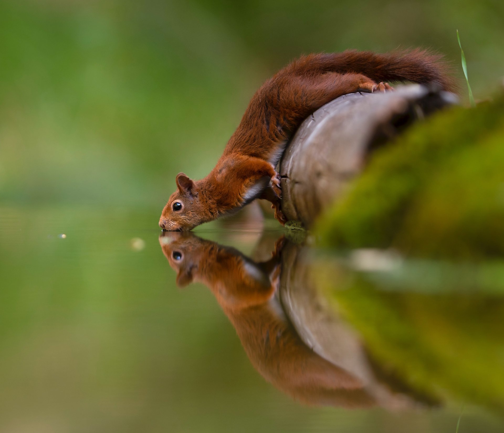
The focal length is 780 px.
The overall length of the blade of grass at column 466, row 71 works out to 7 cm.
